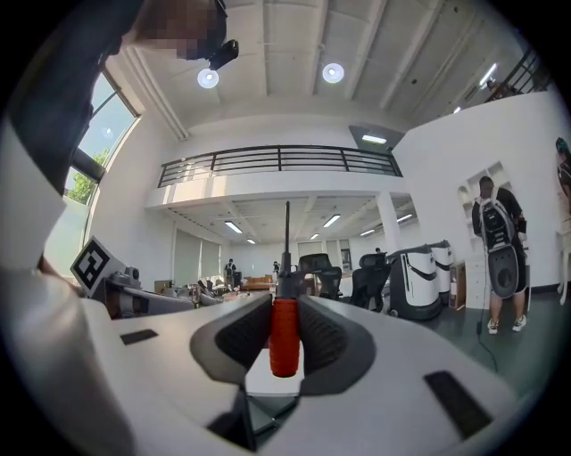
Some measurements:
Input: What is the true 3D distance from the point at column 411, row 242 to the point at column 375, row 182?
(a) 3.8 m (b) 7.9 m
Output: (a) 3.8 m
Input: As seen in the photo, which lies farther from the camera: the point at column 184, row 290 or the point at column 411, row 242?
(a) the point at column 411, row 242 (b) the point at column 184, row 290
Output: (a) the point at column 411, row 242
Input: Measure how far the point at column 184, row 290 and the point at column 298, row 143 are from each other.
(a) 8.0 m (b) 21.2 m (c) 13.0 m (d) 4.9 m
Output: (d) 4.9 m
Input: Estimate how far the point at column 402, row 299 lies from the point at column 319, row 171 in the physical scene.
(a) 1.5 m (b) 2.7 m
Output: (b) 2.7 m
Input: How far back is the point at column 176, row 229 relative to the point at column 375, row 182, as seen by the camera?
(a) 0.2 m (b) 0.4 m (c) 0.8 m (d) 0.1 m
Output: (c) 0.8 m
Input: Is it the case that the point at column 402, row 299 is closer to the camera than the point at column 298, row 143?
(a) No (b) Yes
Output: (b) Yes
Input: How far off is the point at column 319, row 171 from whoever took this picture?
(a) 2.6 m (b) 5.5 m (c) 3.7 m
Output: (a) 2.6 m
